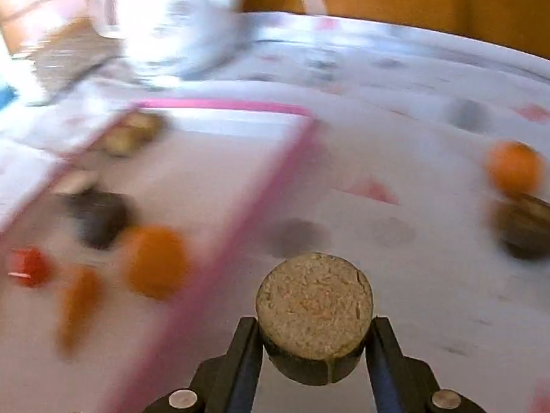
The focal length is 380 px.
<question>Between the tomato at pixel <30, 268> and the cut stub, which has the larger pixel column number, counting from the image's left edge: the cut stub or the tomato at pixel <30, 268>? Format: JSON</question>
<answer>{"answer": "the cut stub"}</answer>
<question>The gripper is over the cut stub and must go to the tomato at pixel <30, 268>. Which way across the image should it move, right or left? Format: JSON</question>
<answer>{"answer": "left"}</answer>
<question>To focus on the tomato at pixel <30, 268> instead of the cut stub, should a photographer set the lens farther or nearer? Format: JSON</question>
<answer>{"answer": "farther"}</answer>
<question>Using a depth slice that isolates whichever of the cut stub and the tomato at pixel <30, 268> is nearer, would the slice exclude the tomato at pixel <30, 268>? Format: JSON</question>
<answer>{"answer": "yes"}</answer>
